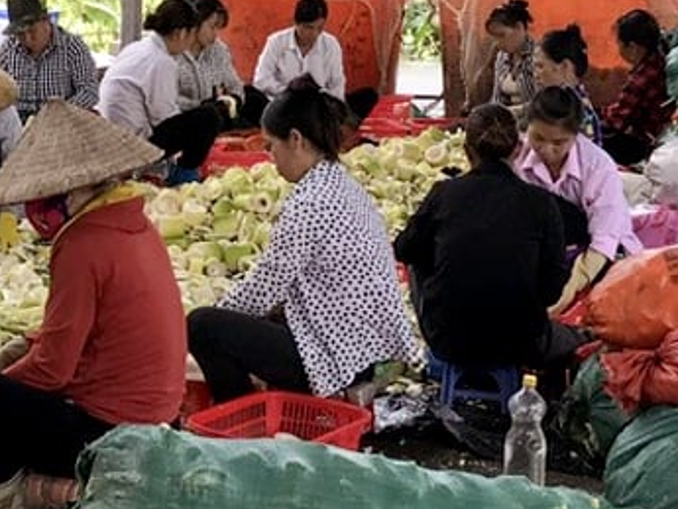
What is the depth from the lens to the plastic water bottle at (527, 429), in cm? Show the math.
Edge pixels: (528, 374), (523, 478)
True size parallel to the image plane ≈ 25.9 cm
Apparent size = √((528 − 523)² + (478 − 374)²) = 104 px
Focal length ≈ 1930 px
Distance = focal length × true size ÷ apparent size = 1930 × 25.9 ÷ 104 = 480.6 cm
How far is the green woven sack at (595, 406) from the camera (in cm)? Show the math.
Edge pixels: (594, 351), (601, 469)
True size parallel to the image plane ≈ 33.7 cm
Apparent size = √((601 − 594)² + (469 − 351)²) = 118 px
Distance = focal length × true size ÷ apparent size = 1930 × 33.7 ÷ 118 = 551.2 cm
